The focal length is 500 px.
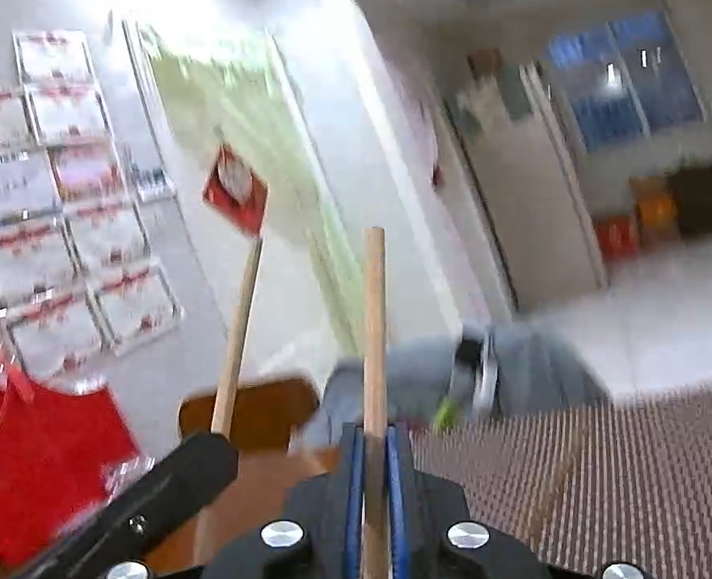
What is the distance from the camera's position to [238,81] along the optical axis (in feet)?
6.577

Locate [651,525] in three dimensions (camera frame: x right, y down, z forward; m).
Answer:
(0.249, 0.196, 0.336)

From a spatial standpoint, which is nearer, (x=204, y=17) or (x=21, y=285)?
(x=21, y=285)

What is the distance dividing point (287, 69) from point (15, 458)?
7.122ft

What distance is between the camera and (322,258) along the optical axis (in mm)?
2409

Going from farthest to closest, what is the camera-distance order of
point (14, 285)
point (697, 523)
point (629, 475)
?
point (14, 285), point (629, 475), point (697, 523)

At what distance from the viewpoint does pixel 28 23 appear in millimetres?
1149

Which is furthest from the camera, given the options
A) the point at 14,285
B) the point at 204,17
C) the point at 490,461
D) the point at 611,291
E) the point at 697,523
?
the point at 611,291

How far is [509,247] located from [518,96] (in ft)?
3.602

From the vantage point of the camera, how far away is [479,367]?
2.484ft

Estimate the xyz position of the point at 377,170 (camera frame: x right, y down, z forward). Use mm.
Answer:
(101, -562, 2324)

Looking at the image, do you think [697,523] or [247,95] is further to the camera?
[247,95]

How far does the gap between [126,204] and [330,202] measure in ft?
3.875

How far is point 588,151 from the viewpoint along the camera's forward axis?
3.781 metres

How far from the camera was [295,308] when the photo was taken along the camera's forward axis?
216.4cm

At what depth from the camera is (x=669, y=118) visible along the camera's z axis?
3373 millimetres

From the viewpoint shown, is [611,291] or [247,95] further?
[611,291]

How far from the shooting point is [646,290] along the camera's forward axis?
2.887 metres

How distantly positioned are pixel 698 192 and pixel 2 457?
14.253ft

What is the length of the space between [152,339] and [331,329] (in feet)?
3.649

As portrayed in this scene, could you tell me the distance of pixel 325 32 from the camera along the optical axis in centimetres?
223.4

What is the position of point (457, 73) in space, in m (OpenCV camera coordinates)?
(0.806, -1.745, 3.740)

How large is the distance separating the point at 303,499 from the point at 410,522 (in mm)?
23
